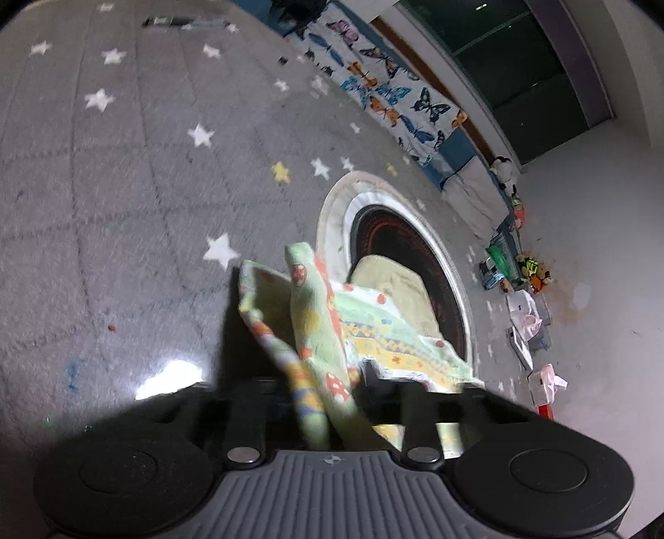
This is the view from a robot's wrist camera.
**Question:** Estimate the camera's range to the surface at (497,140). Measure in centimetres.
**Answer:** approx. 230.1 cm

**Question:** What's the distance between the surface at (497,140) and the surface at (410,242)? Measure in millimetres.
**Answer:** approx. 2716 mm

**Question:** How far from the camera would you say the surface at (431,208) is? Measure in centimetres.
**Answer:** approx. 50.3 cm

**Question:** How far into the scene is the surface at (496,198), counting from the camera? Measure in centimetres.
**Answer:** approx. 201.1 cm

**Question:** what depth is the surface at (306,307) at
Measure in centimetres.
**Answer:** approx. 14.6 cm

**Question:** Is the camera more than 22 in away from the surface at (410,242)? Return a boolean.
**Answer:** false

